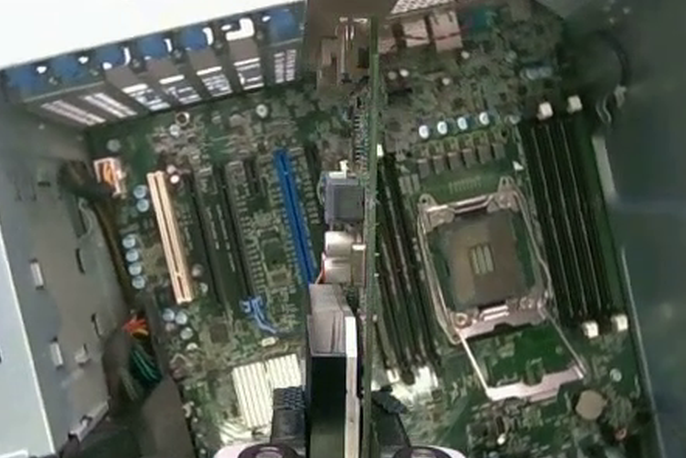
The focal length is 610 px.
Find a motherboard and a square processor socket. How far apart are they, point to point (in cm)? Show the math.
Motherboard: at (505, 354), depth ≈ 41.3 cm
Square processor socket: at (481, 249), depth ≈ 40.9 cm
Difference in the image plane ≈ 7.4 cm
Depth difference = 41.3 − 40.9 = 0.4 cm
Straight-line distance = √(difference in the image plane² + depth difference²) = √(7.4² + 0.4²) = 7.4 cm
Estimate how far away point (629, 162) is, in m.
0.38
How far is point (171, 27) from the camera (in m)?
0.25
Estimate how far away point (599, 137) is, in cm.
40.6
